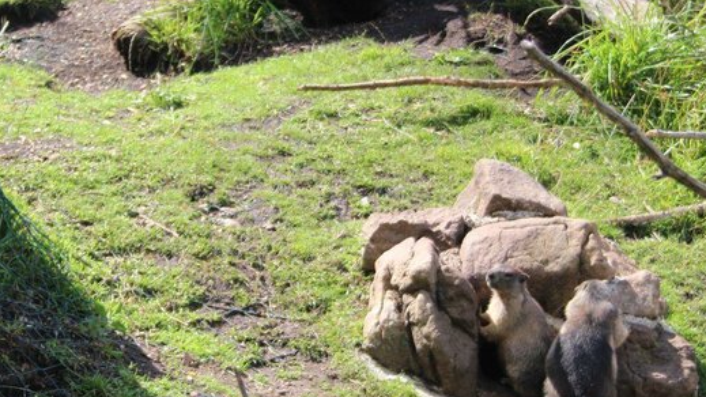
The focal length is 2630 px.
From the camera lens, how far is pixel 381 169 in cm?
1731

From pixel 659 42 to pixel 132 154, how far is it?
377 cm

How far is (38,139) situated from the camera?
17.7 meters

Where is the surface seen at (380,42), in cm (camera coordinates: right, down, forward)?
(22, -126, 2119)

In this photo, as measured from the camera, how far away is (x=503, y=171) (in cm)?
1540

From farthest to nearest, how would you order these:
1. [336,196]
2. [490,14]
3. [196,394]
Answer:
[490,14] > [336,196] > [196,394]

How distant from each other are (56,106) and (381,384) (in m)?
6.51

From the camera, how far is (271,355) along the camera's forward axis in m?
13.7

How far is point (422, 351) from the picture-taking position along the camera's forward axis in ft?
43.7

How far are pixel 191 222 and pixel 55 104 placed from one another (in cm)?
401

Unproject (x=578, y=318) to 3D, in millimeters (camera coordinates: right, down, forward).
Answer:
(1101, 588, 12867)

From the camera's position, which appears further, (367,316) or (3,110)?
(3,110)

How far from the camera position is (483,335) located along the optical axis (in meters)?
13.7

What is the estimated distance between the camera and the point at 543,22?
21244mm

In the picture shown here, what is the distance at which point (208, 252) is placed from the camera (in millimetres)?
15131

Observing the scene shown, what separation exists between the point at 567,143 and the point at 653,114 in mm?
672

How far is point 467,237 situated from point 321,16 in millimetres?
7894

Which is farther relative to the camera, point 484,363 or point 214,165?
point 214,165

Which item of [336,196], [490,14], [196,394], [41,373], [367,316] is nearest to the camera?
[196,394]

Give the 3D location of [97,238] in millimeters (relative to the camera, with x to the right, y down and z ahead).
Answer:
(-1464, 230, 15008)

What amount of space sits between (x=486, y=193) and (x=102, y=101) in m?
5.45

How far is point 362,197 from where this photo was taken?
16730 millimetres

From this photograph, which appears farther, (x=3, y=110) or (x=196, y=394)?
(x=3, y=110)
